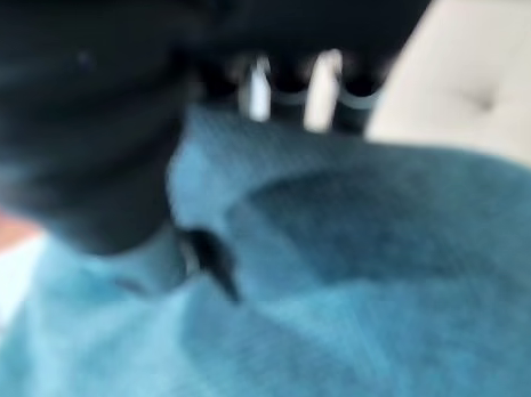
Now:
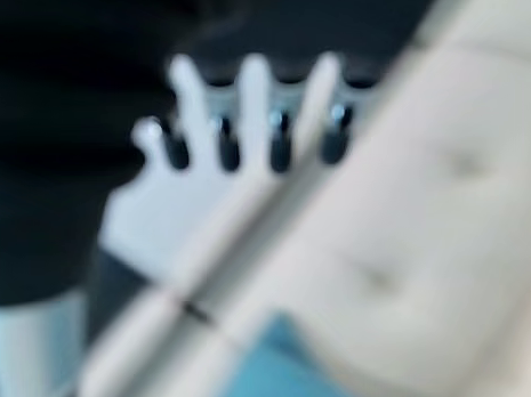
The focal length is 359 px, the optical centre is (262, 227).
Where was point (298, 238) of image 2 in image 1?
hidden
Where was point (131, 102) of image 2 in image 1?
on the gripper
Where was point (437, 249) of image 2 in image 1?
hidden
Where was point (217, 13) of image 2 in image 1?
on the gripper
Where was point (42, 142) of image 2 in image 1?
on the gripper
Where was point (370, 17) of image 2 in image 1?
on the gripper
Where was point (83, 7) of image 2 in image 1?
on the gripper
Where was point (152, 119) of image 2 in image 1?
on the gripper
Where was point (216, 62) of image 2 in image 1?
on the gripper
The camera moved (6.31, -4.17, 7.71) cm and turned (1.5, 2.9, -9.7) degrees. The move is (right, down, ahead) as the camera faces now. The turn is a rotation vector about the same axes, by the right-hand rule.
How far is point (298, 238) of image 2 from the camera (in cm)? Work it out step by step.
Same point in image 1: hidden, so can't triangulate
Estimated depth ≈ 49.7 cm
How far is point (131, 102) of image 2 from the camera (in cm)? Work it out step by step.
Same point in image 1: it moves with the camera, so can't triangulate
Estimated depth ≈ 6.2 cm
